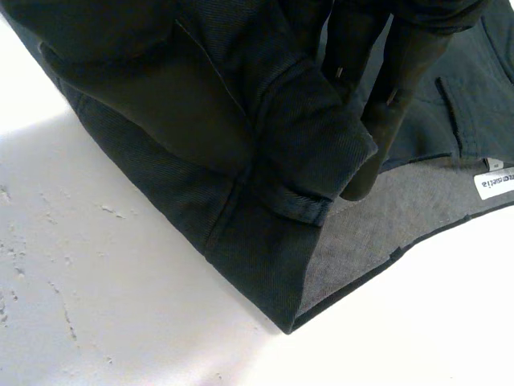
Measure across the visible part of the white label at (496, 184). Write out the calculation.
True size ≈ 1.7 cm
Opposite edges: (493, 171), (499, 194)
Size in pixels = √((499 − 493)² + (194 − 171)²) = 24 px
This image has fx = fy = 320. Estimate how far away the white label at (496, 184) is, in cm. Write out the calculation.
Depth = focal length × true size ÷ size in pixels = 320 × 1.7 ÷ 24 = 22.7 cm
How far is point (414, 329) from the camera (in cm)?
15.3
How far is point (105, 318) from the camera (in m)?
0.101
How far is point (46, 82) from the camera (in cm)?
11.2
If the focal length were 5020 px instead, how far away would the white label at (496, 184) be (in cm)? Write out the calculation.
Depth = focal length × true size ÷ size in pixels = 5020 × 1.7 ÷ 24 = 355.6 cm
